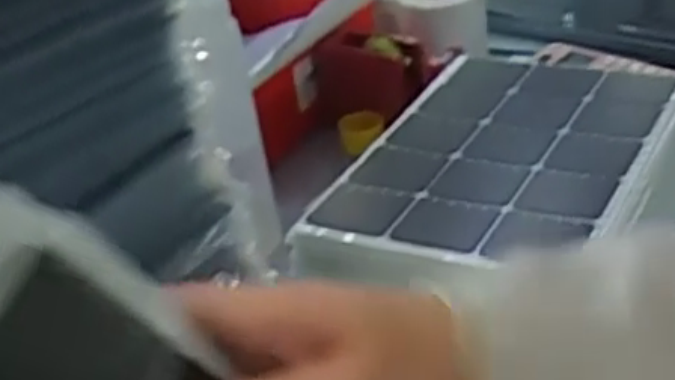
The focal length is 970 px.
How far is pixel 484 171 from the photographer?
0.628 m

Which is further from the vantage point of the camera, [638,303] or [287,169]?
[287,169]

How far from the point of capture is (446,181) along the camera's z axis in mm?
613

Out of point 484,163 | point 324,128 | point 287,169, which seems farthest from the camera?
point 324,128

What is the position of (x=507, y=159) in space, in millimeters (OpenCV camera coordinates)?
(113, -21, 639)

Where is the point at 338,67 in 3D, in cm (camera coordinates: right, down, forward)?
(0.2, -11.0, 87.7)

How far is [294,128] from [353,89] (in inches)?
2.55

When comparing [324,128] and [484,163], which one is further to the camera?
[324,128]

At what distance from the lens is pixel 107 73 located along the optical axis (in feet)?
1.791

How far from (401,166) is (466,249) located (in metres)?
0.123

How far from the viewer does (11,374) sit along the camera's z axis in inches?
11.21

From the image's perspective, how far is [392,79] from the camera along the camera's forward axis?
0.895 meters

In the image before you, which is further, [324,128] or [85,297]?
[324,128]

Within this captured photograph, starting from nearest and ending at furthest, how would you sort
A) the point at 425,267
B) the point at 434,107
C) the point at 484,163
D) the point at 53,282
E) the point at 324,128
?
the point at 53,282, the point at 425,267, the point at 484,163, the point at 434,107, the point at 324,128

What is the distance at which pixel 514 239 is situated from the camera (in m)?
0.549

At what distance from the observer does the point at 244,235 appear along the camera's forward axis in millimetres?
636

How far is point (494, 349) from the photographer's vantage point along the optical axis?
1.095 feet

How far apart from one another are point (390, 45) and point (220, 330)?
578 millimetres

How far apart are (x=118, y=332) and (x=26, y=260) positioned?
0.037 metres

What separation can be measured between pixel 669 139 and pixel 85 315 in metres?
0.444

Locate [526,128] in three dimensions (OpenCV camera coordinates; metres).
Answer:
(0.132, -0.043, 0.669)

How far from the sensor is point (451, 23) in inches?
38.80

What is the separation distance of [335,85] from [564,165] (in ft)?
1.061
